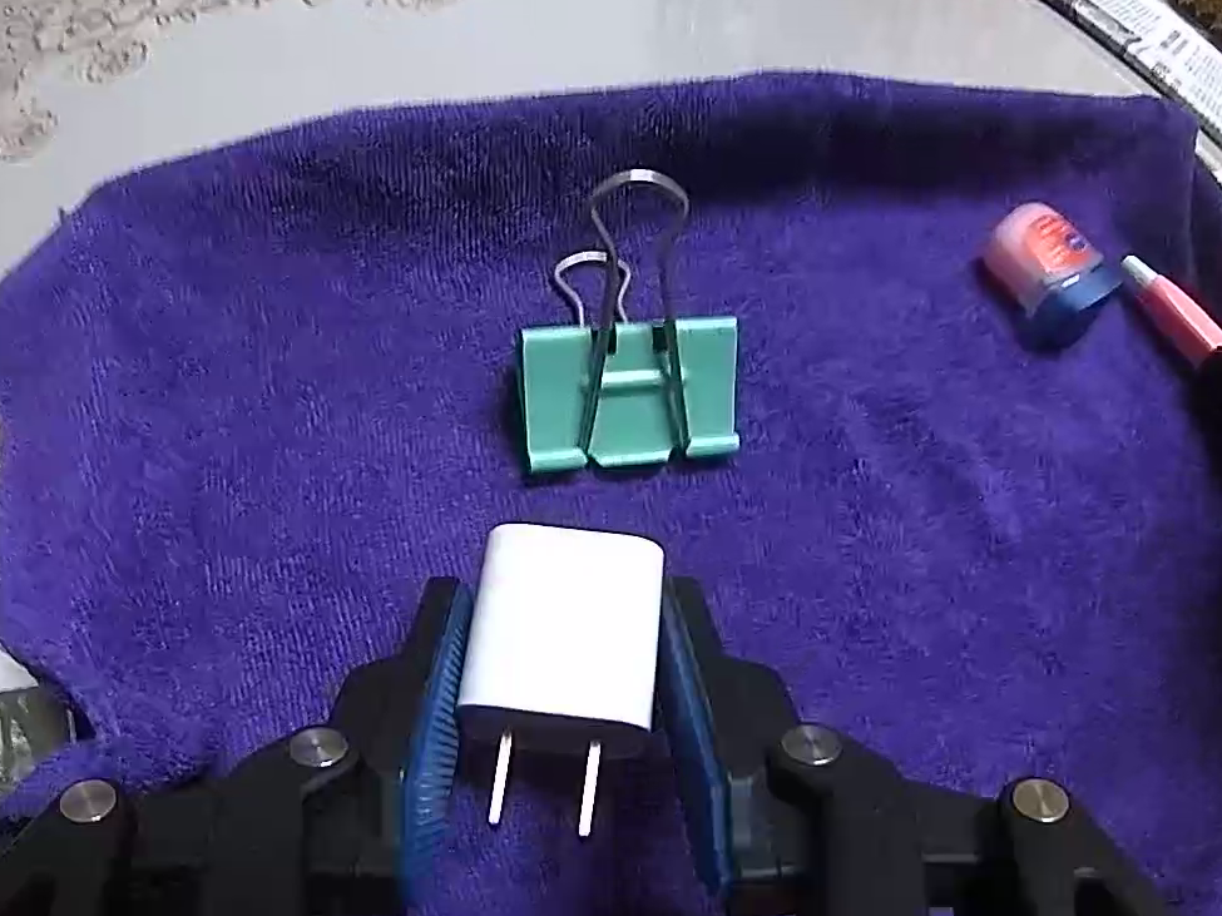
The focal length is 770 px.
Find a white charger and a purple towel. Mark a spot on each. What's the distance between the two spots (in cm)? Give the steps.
White charger: at (569, 605), depth: about 10.3 cm
Purple towel: at (994, 560), depth: about 14.1 cm
Gap across the image: about 9.0 cm
Depth gap = 14.1 - 10.3 = 3.8 cm
Total distance = sqrt(gap across the image^2 + depth gap^2) = sqrt(9.0^2 + 3.8^2) = 9.8 cm
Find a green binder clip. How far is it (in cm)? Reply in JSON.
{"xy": [624, 390], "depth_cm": 14.0}
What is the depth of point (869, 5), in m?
0.274
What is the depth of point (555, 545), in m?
0.107
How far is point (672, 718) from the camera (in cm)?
9.3
